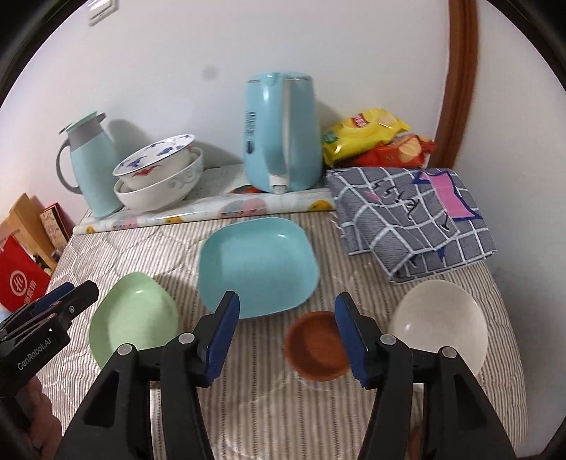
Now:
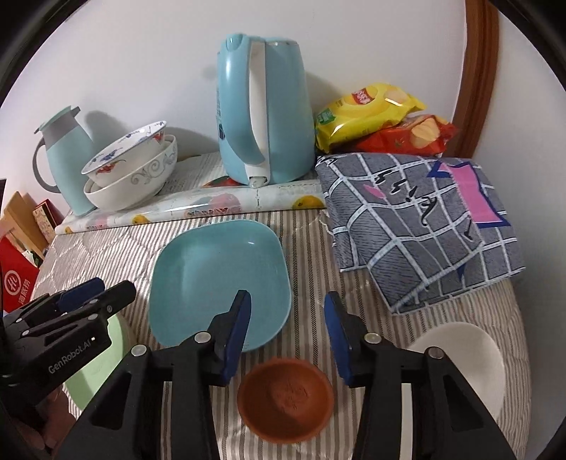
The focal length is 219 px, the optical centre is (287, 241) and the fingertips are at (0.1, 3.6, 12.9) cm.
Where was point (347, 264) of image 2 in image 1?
[354, 248]
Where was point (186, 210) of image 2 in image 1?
[220, 211]
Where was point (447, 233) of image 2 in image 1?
[428, 225]
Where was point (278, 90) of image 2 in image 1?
[298, 117]
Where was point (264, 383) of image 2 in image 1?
[302, 334]
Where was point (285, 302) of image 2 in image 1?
[313, 276]
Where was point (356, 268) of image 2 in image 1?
[361, 252]
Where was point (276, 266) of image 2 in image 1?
[303, 251]
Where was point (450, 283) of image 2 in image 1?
[433, 262]
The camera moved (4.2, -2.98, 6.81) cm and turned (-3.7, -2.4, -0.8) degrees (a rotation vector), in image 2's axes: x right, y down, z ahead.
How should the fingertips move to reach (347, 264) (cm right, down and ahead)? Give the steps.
Match in image 1: (354, 248)
Lens distortion: small
Without the rotation = (354, 248) rotated by (3.7, 2.4, 0.8) degrees = (364, 235)
Disparity in y = 235 - 264 = -29 px
Pixels from centre = 235 - 241 = -6 px
Depth = (focal length · move down - pixels from centre · move ahead) / disparity = (219 · (-2.98) - (-6) · 6.81) / (-29) = (-652.62 - (-40.86)) / (-29) = -611.76 / (-29) = 21.1 cm
Right of the camera ≈ 6.0 cm
Down from the camera ≈ 2.3 cm
Offset = (right, down, depth) - fingertips = (6.0, 2.3, 21.1) - (0.1, 3.6, 12.9) = (5.9, -1.3, 8.2) cm
Would the fingertips close on that exact spot? no
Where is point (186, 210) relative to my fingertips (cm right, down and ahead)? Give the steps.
Match in image 1: (220, 211)
Lens distortion: too large to triangulate
Depth by eye ≈ 26.8 cm
Right of the camera ≈ -13.5 cm
Down from the camera ≈ -4.1 cm
Offset = (right, down, depth) - fingertips = (-13.5, -4.1, 26.8) - (0.1, 3.6, 12.9) = (-13.6, -7.7, 13.9) cm
Would the fingertips close on that exact spot? no
